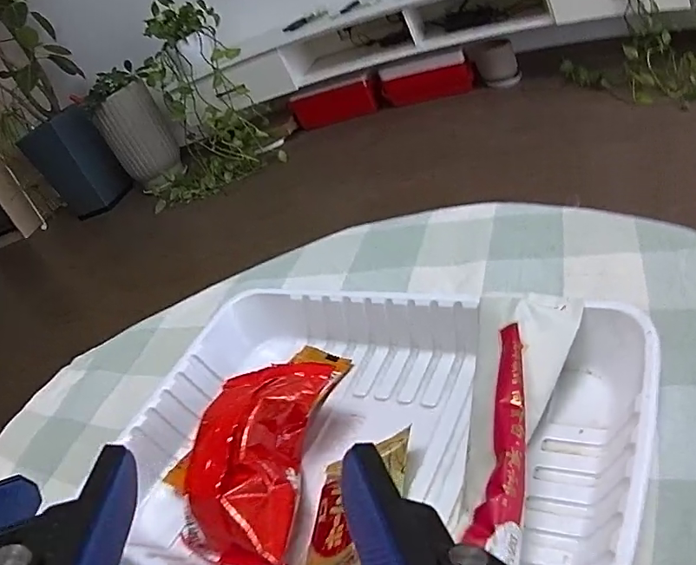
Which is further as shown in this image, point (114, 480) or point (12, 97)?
point (12, 97)

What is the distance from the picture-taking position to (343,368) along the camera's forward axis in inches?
11.17

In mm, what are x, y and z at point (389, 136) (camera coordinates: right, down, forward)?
(154, -499, 1787)

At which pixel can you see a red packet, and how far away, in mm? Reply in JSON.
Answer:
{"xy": [252, 467], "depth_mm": 231}

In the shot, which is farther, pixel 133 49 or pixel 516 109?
pixel 133 49

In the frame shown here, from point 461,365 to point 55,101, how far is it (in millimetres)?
2551

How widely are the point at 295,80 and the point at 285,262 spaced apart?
1623 millimetres

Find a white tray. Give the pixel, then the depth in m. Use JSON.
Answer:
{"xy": [617, 502], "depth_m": 0.175}

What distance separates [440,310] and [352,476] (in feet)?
0.634

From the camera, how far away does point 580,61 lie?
1.705 meters

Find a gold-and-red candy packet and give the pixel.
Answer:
[335, 536]

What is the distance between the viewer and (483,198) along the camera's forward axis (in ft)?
4.273

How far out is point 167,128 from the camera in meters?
2.154

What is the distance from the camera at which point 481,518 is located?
0.568ft

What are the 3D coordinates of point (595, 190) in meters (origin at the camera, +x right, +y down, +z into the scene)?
(0.603, -0.223, 1.171)

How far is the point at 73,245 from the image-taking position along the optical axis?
7.177ft

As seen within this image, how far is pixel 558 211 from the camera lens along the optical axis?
14.67 inches

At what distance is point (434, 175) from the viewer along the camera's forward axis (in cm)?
147.1

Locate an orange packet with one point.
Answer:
(318, 363)

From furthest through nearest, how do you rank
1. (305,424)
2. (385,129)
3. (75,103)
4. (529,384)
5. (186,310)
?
(75,103) > (385,129) > (186,310) > (305,424) > (529,384)

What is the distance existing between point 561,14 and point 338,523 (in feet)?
5.819
